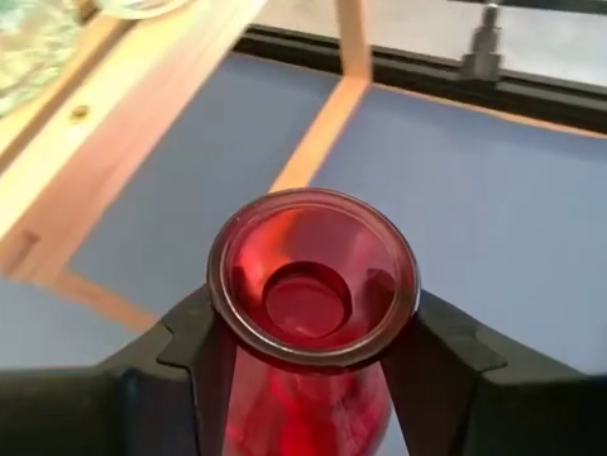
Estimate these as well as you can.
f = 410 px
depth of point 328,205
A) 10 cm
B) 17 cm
A)
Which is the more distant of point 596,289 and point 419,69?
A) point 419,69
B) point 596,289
A)
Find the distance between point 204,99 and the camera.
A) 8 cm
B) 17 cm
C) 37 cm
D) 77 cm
C)
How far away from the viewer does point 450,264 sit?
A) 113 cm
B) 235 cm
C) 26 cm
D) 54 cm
C)
